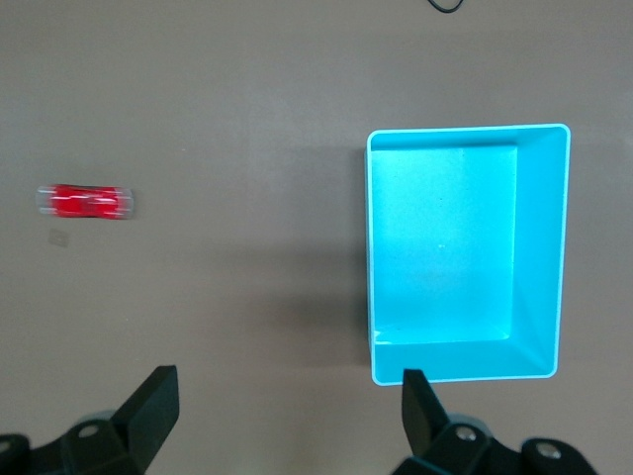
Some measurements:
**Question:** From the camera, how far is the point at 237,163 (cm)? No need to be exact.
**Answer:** 55 cm.

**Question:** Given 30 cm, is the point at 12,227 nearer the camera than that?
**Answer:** no

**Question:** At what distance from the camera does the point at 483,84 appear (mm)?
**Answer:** 538 mm from the camera.

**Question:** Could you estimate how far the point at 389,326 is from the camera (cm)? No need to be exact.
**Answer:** The camera is 59 cm from the point at 389,326.

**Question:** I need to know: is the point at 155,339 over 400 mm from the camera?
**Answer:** yes

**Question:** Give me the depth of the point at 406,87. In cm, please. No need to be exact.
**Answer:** 54 cm from the camera.

